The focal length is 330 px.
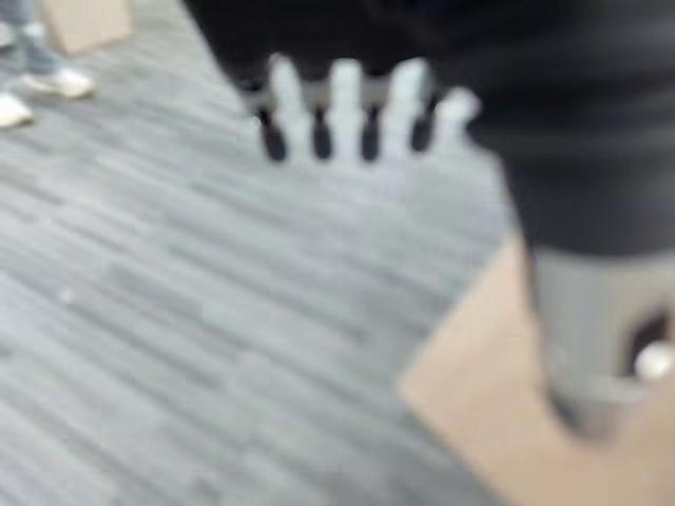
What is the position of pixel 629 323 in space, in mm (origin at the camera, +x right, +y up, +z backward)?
(69, -13, -81)

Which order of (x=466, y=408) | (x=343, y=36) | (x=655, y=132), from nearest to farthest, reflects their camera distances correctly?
(x=655, y=132)
(x=343, y=36)
(x=466, y=408)

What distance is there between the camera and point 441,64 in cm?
6.1

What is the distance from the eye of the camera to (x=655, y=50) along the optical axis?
0.165 ft

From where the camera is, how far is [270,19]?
74 mm

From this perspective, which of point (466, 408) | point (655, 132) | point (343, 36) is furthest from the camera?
point (466, 408)

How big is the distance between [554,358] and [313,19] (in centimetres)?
10.9

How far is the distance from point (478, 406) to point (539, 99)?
43.2 centimetres

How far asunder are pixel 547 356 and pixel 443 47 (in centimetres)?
8.8

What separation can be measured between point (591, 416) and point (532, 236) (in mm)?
66

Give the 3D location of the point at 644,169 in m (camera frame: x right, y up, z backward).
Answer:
(0.055, 0.019, -0.060)

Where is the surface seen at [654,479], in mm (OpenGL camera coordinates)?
(299, -201, -313)

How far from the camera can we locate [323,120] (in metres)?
0.13

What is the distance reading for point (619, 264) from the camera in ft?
0.24

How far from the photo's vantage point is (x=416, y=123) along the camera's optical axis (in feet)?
0.41

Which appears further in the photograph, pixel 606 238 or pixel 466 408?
pixel 466 408

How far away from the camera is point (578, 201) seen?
0.07 metres

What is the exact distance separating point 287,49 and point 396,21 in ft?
0.09

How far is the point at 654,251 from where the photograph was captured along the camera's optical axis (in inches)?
2.77

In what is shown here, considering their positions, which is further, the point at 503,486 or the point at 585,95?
the point at 503,486

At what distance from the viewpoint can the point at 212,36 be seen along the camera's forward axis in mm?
79

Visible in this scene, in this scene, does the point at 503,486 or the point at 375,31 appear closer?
the point at 375,31

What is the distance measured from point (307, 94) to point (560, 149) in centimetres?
9.0
